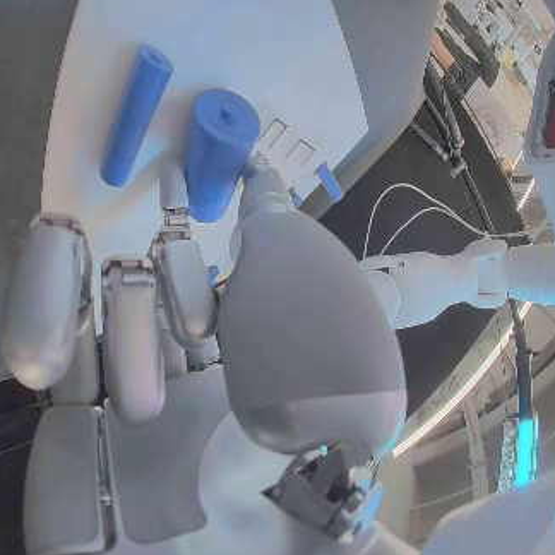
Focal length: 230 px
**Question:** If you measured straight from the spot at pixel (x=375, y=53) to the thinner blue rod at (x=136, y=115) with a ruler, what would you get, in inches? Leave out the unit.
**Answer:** 8.5

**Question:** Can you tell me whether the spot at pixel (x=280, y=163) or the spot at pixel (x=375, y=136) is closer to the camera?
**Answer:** spot at pixel (x=280, y=163)

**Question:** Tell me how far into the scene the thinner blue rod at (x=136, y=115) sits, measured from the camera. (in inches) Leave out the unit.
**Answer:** 2.4

